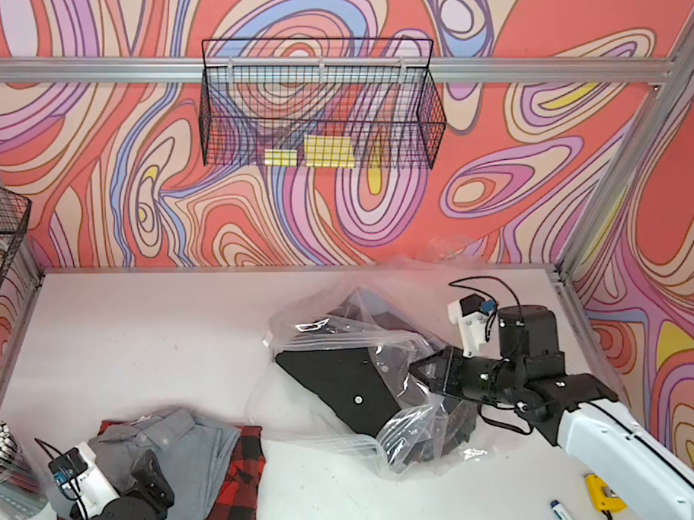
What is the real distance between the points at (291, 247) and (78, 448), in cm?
70.3
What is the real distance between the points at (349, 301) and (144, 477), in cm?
57.0
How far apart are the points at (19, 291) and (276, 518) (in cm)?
75.9
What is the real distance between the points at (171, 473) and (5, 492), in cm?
23.8
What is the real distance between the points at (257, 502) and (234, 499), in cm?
4.4
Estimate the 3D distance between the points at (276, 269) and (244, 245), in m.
0.10
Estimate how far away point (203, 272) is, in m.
1.27
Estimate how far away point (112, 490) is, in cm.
67.0
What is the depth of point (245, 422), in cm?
94.1
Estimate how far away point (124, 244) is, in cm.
121.8
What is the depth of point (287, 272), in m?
1.27
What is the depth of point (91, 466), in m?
0.67
